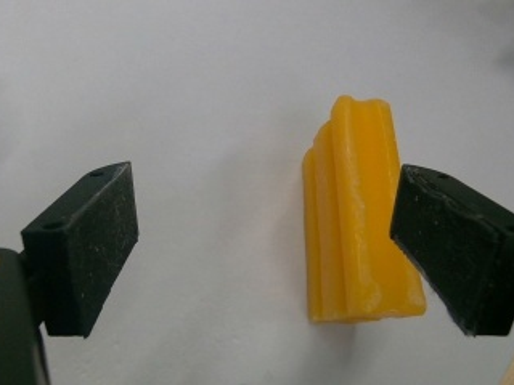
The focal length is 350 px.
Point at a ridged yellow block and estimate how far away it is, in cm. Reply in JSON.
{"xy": [363, 284], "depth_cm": 14.3}
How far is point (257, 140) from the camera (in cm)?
24.3
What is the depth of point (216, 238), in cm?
21.1
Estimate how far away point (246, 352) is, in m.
0.187
